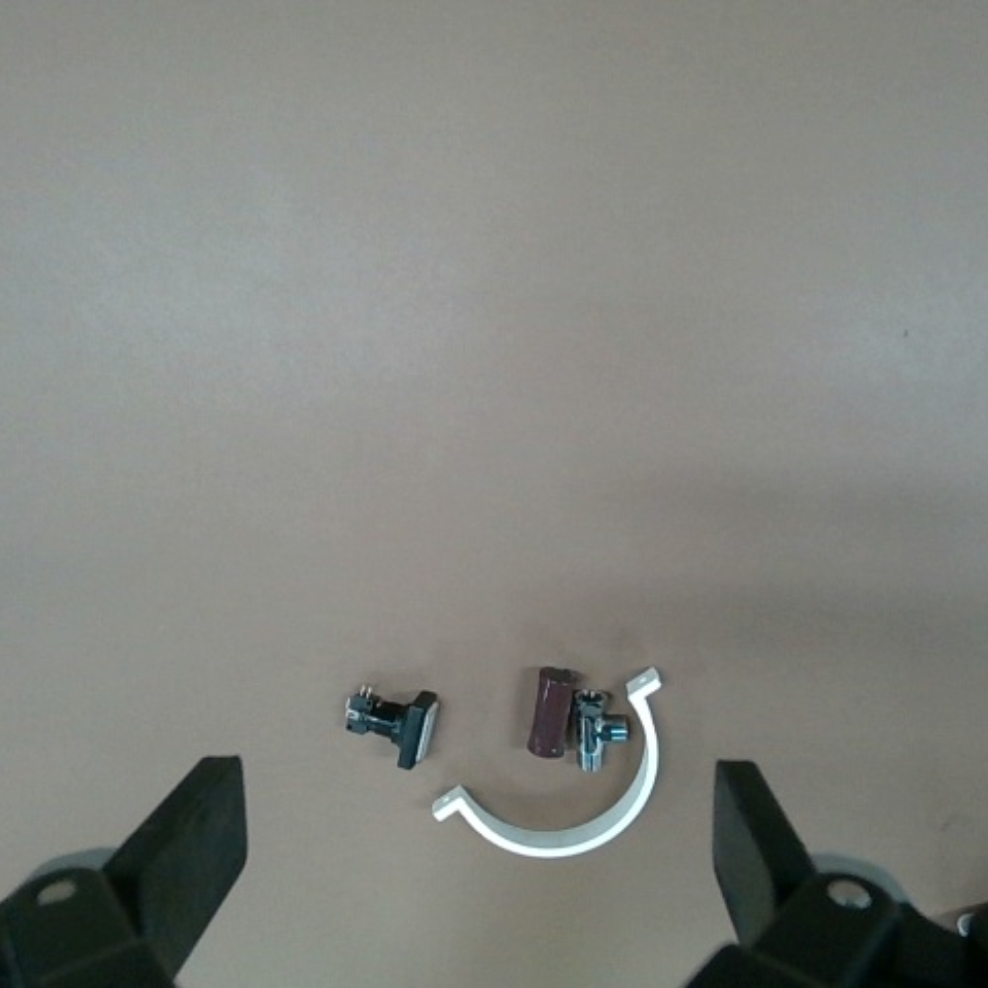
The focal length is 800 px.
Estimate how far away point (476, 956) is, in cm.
63.9
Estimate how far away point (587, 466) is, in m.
0.582
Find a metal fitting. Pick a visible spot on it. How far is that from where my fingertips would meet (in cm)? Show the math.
Where the fingertips would meet: pixel (479, 804), depth ≈ 16.4 cm
Metal fitting: pixel (593, 729), depth ≈ 59.0 cm
Ahead = object depth − fingertip depth = 59.0 − 16.4 = 42.6 cm
Right of the fingertips ≈ 5.8 cm
Down from the fingertips ≈ 10.6 cm
Distance = √(ahead² + right² + down²) = √(42.6² + 5.8² + 10.6²) = 44.3 cm
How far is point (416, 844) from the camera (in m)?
0.624
